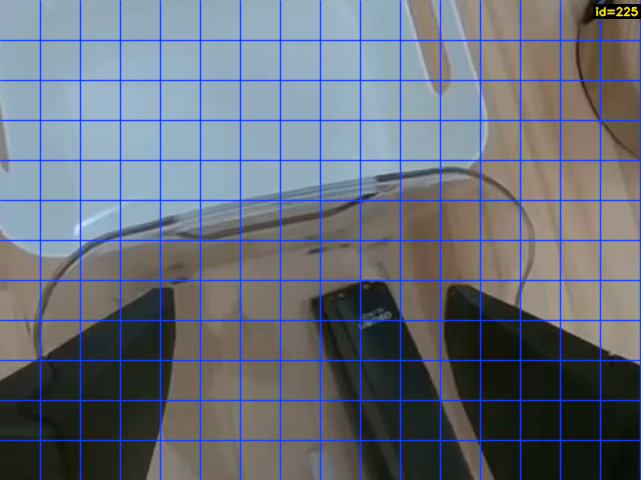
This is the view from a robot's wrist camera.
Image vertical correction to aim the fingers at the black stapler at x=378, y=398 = Down.
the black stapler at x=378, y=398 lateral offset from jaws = Right 3.9 cm.
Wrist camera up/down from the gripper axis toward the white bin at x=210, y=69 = Up.
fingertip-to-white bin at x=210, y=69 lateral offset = Left 3.9 cm.
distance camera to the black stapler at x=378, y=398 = 23.6 cm.
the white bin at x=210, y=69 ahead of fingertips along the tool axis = 20.0 cm.
